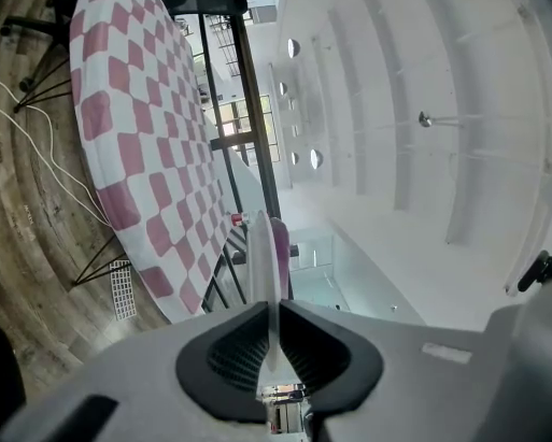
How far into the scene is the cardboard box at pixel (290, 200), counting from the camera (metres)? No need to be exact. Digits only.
no cardboard box visible
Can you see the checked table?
yes
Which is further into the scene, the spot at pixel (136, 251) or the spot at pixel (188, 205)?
spot at pixel (188, 205)
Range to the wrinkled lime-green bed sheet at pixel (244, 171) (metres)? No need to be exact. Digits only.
not in view
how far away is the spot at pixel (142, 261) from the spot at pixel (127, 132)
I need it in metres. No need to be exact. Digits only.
0.28
